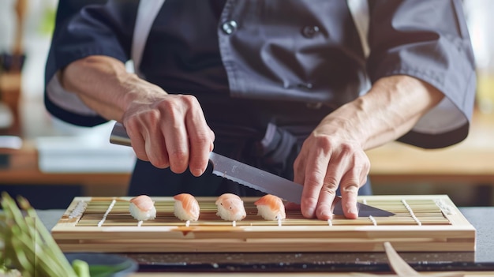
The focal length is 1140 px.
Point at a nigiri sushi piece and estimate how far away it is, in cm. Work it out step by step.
Pixel: (230, 207)
Opposite edges: (218, 197), (244, 218)
Size in pixels = sqrt((244 - 218)^2 + (218 - 197)^2) = 33 px
Actual size: about 3.7 cm
Depth = focal length * actual size / size in pixels = 1140 * 3.7 / 33 = 127.8 cm
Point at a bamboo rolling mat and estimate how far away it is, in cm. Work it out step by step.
Pixel: (260, 233)
Opposite edges: (54, 230), (474, 230)
Size in pixels = 474 - 54 = 420 px
Actual size: about 45.2 cm
Depth = focal length * actual size / size in pixels = 1140 * 45.2 / 420 = 122.7 cm
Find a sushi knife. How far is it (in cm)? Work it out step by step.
Pixel: (256, 177)
Opposite edges: (112, 132), (391, 215)
Size in pixels = sqrt((391 - 112)^2 + (215 - 132)^2) = 291 px
Actual size: about 33.9 cm
Depth = focal length * actual size / size in pixels = 1140 * 33.9 / 291 = 132.8 cm
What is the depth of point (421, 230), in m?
1.23
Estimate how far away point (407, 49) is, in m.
1.47
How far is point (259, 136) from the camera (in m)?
1.48
